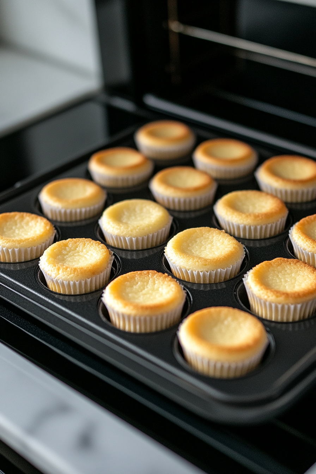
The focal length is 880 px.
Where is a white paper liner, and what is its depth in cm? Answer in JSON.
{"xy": [222, 366], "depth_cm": 67.8}
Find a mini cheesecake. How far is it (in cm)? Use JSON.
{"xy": [222, 341], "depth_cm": 70.2}
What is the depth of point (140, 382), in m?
0.699
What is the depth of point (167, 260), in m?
0.802
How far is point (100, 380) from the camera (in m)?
0.722
